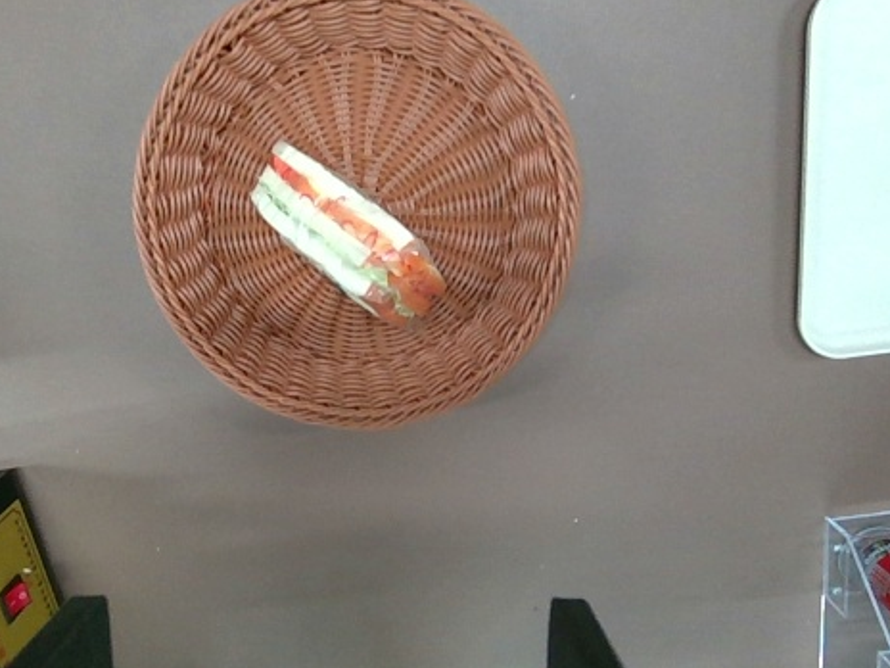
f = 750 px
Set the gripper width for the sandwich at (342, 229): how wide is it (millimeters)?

51 mm

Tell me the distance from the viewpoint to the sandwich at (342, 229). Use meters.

0.444 m

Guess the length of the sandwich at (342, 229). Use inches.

5.7 in

